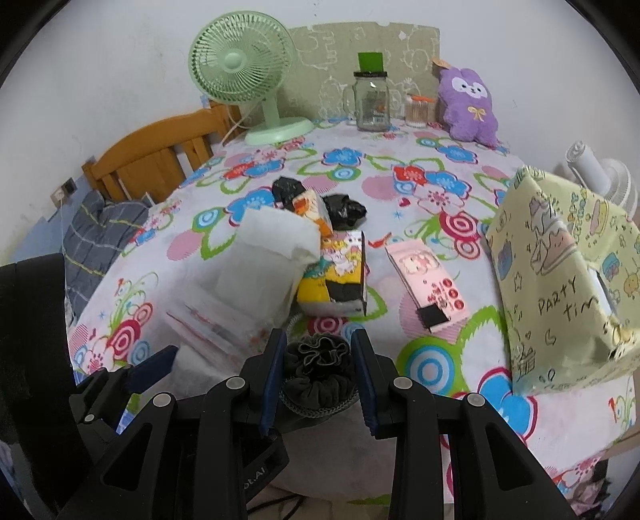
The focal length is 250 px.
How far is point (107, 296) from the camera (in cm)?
24.2
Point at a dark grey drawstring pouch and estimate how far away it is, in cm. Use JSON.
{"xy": [319, 387], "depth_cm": 9.4}
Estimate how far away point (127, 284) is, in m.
0.251
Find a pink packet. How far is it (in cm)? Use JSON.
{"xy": [441, 304], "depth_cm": 17.2}
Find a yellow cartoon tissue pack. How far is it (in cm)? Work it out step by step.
Location: (332, 287)
Opposite edges: (303, 275), (365, 273)
Apparent size = √((365 − 303)² + (275 − 273)²) = 62 px
Real size ≈ 4.6 cm
Distance = focal length × real size / apparent size = 250 × 4.6 / 62 = 18.5 cm
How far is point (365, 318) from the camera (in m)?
0.184
